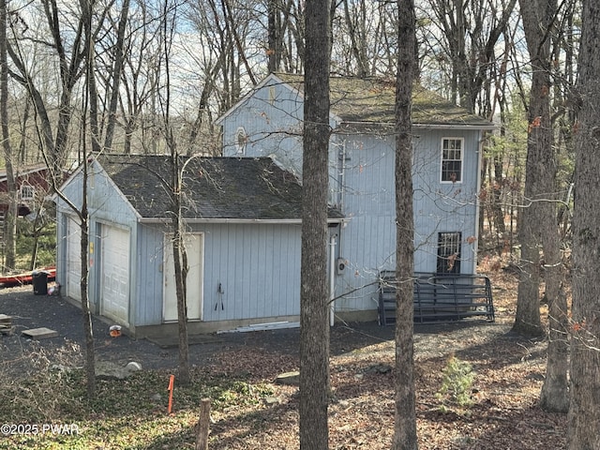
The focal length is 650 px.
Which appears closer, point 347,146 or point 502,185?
point 347,146

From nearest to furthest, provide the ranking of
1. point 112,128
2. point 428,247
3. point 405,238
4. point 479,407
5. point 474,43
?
1. point 405,238
2. point 479,407
3. point 428,247
4. point 112,128
5. point 474,43

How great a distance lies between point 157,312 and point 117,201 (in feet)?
9.81

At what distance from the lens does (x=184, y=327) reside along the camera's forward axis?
37.2ft

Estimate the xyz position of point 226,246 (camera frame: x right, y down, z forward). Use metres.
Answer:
(-1.82, 0.52, 16.17)

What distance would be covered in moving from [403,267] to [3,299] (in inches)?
579

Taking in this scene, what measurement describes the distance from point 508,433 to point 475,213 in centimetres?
1010

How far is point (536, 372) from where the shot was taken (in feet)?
44.2

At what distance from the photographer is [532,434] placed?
978 cm

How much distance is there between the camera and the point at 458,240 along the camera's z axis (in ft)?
62.6

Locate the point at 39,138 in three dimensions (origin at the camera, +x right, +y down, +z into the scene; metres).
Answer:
(-3.87, -1.29, 9.73)

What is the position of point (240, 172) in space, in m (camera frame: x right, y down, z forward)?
(-1.68, -1.47, 18.47)

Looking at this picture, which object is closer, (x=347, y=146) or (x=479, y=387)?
(x=479, y=387)

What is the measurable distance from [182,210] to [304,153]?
24.3 ft

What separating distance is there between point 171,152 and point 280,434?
4.87 meters

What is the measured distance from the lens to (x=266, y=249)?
54.6ft

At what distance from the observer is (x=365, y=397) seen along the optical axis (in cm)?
1150

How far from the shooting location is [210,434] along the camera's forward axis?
9.59 m

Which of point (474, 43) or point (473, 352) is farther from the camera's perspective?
point (474, 43)

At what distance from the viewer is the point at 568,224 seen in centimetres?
3247

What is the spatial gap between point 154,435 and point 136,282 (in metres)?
6.25

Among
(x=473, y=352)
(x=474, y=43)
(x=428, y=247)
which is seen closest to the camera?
(x=473, y=352)

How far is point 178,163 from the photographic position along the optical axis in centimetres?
1226
